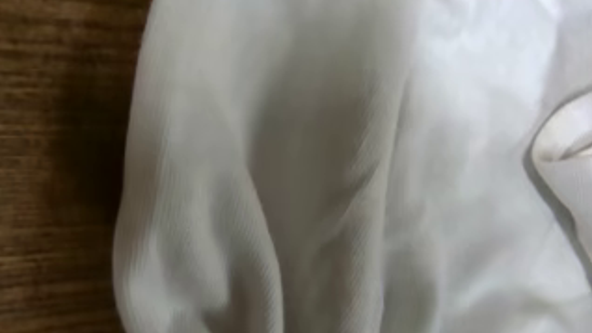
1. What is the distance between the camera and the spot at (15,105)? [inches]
About 3.3 in.
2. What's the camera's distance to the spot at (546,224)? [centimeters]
14.6 cm.
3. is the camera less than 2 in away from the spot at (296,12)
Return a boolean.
False
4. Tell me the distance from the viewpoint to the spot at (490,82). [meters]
Estimated at 0.131 m.
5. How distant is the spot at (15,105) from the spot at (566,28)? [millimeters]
Estimated: 115 mm.
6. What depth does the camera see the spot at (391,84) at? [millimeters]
115 mm or so.
